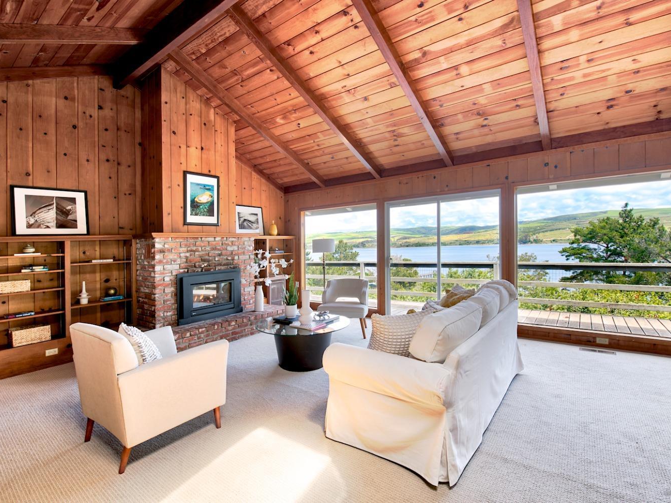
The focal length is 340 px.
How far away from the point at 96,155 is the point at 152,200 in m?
0.82

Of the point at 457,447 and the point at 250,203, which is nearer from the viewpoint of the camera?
the point at 457,447

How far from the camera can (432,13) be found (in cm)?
310

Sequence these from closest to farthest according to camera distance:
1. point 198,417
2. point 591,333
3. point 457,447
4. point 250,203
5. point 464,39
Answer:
point 457,447, point 198,417, point 464,39, point 591,333, point 250,203

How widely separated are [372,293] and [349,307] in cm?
159

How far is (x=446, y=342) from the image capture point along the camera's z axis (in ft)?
6.30

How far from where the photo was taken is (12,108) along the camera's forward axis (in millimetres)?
3512

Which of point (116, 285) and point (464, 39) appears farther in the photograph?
point (116, 285)

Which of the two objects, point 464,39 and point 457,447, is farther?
point 464,39

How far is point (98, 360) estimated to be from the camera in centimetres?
194

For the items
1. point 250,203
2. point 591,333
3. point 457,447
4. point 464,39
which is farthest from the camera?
point 250,203

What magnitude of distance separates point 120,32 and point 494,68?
3.78 m

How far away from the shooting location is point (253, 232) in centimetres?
641

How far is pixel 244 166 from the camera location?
20.8 ft

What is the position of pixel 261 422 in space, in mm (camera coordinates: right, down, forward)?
(-539, 1244, 2470)

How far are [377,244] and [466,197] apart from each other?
5.27ft

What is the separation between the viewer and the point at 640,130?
3.94 metres

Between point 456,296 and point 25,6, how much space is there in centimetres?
407

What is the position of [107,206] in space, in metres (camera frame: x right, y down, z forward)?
(-2.90, -0.58, 4.27)

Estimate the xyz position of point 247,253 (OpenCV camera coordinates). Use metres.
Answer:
(-1.41, 0.03, 5.39)

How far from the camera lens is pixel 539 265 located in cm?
502

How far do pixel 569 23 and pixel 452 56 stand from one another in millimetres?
973

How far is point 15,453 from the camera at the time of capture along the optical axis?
2.10 meters
